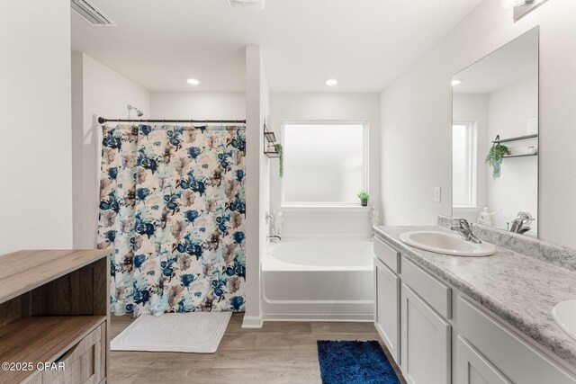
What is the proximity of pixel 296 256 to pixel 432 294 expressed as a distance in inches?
84.9

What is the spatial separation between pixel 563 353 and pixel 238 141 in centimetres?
231

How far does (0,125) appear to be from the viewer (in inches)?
36.8

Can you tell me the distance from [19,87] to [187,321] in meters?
2.05

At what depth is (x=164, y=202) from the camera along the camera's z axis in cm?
247

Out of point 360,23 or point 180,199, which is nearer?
point 360,23

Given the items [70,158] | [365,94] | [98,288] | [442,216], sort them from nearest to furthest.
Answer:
1. [98,288]
2. [70,158]
3. [442,216]
4. [365,94]

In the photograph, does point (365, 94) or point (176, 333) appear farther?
point (365, 94)

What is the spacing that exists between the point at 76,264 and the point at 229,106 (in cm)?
306

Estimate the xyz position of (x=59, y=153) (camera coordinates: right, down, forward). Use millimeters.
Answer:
(-985, -167, 1177)

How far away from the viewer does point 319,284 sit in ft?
8.07

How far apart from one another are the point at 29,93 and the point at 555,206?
2.33 m

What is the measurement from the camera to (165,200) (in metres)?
2.47

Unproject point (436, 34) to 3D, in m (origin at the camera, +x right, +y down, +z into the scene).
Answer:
(1.17, -1.24, 2.15)

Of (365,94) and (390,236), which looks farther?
(365,94)

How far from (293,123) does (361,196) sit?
4.34 feet

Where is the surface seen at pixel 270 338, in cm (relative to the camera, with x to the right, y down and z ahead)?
(-14, 118, 219)

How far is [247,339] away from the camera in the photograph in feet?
7.11

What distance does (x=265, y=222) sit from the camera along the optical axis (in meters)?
3.07

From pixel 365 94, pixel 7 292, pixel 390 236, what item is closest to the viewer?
pixel 7 292

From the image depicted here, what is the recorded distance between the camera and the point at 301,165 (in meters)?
3.71

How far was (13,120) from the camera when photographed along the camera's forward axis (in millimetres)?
982

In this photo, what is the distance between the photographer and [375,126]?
360 centimetres
